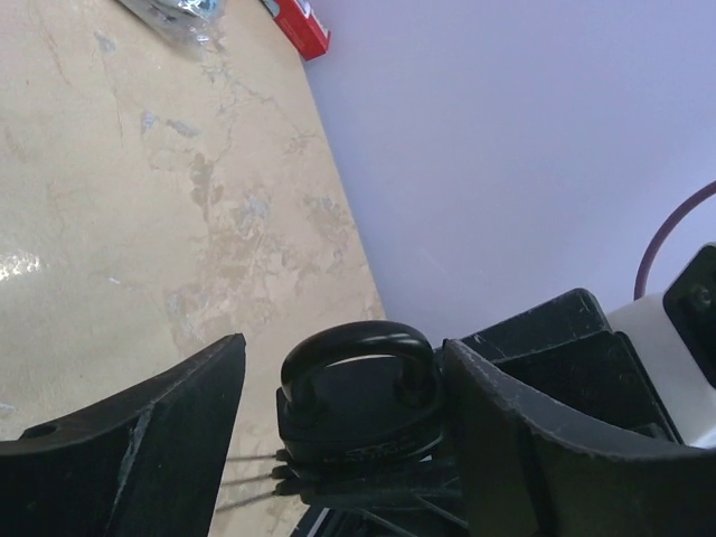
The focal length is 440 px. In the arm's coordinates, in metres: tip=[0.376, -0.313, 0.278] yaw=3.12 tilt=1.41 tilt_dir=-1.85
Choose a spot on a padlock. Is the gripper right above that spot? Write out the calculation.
Padlock: at (358, 408)
Spot straight below the gripper: (0, 401)
Error right in the picture ~ -0.003 m
Error up in the picture ~ -0.022 m
Picture right, in the arm's axes = (cos(yaw), sin(yaw)) = (cos(3.12), sin(3.12)) = (-1.000, 0.022)
Picture up, in the arm's axes = (-sin(yaw), cos(yaw)) = (-0.022, -1.000)
Move = error right * picture right + error up * picture up = -0.003 * (-1.000, 0.022) + (-0.022) * (-0.022, -1.000) = (0.003, 0.022) m
New position = tip + move = (0.376, -0.313) + (0.003, 0.022) = (0.379, -0.291) m
Distance to move = sqrt(0.003**2 + 0.022**2) = 0.022 m
Lined up (within 0.02 m)? 0.022 >= 0.02, so no
